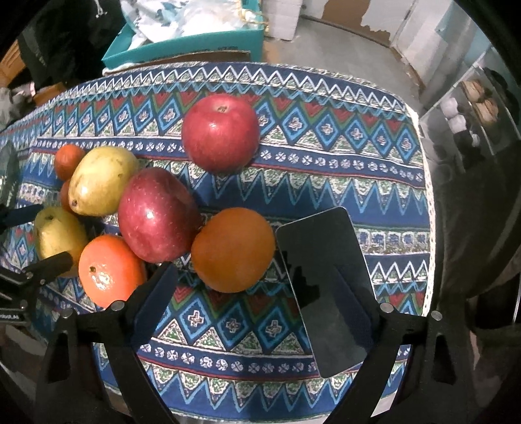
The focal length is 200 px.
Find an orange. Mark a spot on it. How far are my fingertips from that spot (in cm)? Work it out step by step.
Where the fingertips would meet: at (253, 266), depth ≈ 12.9 cm
Orange: at (234, 249), depth ≈ 12.2 cm
Forward = object depth - fingertip depth = 12.2 - 12.9 = -0.7 cm
Right of the fingertips ≈ -1.2 cm
Down from the fingertips ≈ -1.3 cm
Total distance = √(forward² + right² + down²) = √((-0.7)² + (-1.2)² + (-1.3)²) = 1.9 cm
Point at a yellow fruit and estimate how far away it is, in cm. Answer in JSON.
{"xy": [100, 178], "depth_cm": 12.8}
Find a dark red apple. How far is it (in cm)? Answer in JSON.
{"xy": [158, 214], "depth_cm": 12.0}
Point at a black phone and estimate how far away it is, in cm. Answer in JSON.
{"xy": [324, 262], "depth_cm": 16.7}
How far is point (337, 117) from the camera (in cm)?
19.9
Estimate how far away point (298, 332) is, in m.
0.157
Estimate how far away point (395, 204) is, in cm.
17.2
